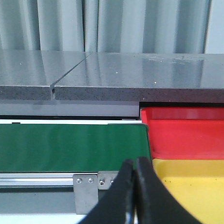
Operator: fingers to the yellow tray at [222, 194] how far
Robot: 315 millimeters
